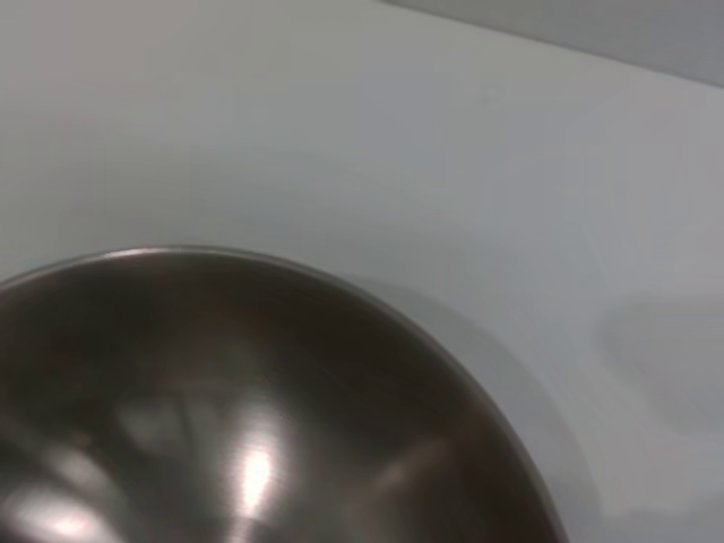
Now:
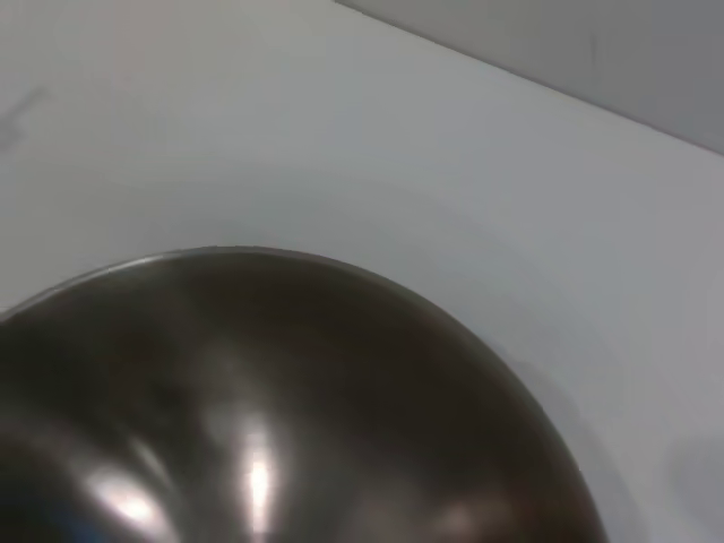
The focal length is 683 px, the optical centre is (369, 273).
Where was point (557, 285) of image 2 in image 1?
[296, 162]
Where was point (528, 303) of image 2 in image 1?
[270, 184]
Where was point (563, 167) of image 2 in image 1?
[296, 48]
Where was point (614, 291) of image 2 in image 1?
[350, 158]
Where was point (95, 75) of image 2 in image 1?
out of view
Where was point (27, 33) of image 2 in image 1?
out of view
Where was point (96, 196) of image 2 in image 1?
out of view
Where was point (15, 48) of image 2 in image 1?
out of view
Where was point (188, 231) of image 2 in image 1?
out of view
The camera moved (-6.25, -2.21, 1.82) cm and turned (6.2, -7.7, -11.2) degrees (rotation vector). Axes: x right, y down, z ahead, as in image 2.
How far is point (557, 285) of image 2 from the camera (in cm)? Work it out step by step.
Match in image 1: (296, 162)
Lens distortion: small
With the camera's turn undone = (296, 162) rotated by (-6.2, 7.7, 11.2) degrees = (403, 234)
Disparity in x = 403 - 557 = -154 px
Pixels from centre = 403 - 369 = 34 px
Depth = (focal length × move right - pixels from centre × move ahead) / disparity = (683 × (-6.25) - 34 × 1.82) / (-154) = (-4268.75 - 61.88) / (-154) = -4330.63 / (-154) = 28.1 cm
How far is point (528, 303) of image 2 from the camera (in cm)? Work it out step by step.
Match in image 1: (270, 184)
Lens distortion: small
With the camera's turn undone = (270, 184) rotated by (-6.2, 7.7, 11.2) degrees = (374, 250)
Disparity in x = 374 - 528 = -154 px
Pixels from centre = 374 - 369 = 5 px
Depth = (focal length × move right - pixels from centre × move ahead) / disparity = (683 × (-6.25) - 5 × 1.82) / (-154) = (-4268.75 - 9.1) / (-154) = -4277.85 / (-154) = 27.8 cm
